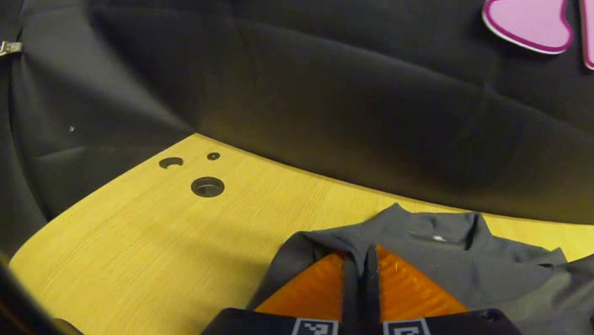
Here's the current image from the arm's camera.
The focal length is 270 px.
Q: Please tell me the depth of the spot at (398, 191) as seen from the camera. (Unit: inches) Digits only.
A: 16.4
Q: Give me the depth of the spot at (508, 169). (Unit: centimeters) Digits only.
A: 30.1
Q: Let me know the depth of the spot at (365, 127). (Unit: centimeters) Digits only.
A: 34.5
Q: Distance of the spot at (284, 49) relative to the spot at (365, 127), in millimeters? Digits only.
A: 157
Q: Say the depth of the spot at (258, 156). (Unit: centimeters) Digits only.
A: 50.0
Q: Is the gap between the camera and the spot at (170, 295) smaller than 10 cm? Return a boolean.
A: false
